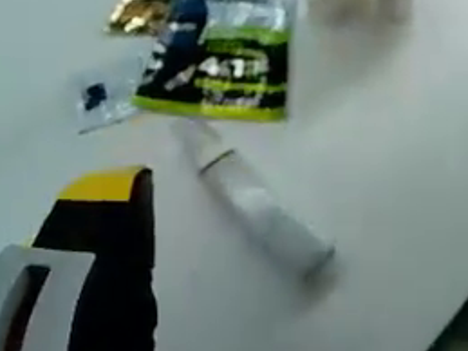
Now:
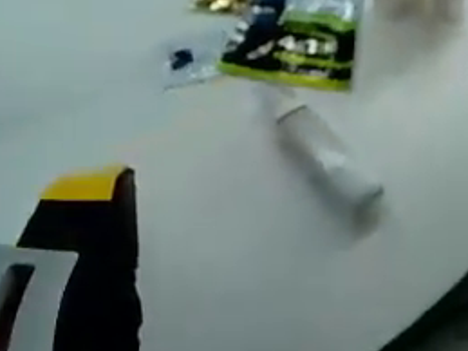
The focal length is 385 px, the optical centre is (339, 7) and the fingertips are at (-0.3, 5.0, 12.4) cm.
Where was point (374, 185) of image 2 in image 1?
[323, 246]
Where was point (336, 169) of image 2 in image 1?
[273, 230]
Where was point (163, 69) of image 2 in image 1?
[77, 110]
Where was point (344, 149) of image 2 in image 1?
[280, 202]
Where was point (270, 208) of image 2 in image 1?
[206, 274]
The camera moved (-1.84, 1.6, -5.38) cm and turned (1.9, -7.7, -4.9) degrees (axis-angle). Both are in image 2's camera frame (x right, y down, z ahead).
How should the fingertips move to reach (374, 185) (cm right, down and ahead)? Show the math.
In image 1: (323, 246)
Lens distortion: too large to triangulate
Estimated depth ≈ 21.7 cm
Right of the camera ≈ 2.1 cm
Down from the camera ≈ 10.9 cm
Offset = (right, down, depth) - fingertips = (2.1, 10.9, 21.7) - (-0.3, 5.0, 12.4) = (2.4, 5.9, 9.3) cm
Between the fingers? no
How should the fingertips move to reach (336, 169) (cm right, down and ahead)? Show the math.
In image 1: (273, 230)
Lens distortion: too large to triangulate
Estimated depth ≈ 22.5 cm
Right of the camera ≈ -0.2 cm
Down from the camera ≈ 10.1 cm
Offset = (right, down, depth) - fingertips = (-0.2, 10.1, 22.5) - (-0.3, 5.0, 12.4) = (0.1, 5.1, 10.1) cm
Between the fingers? no
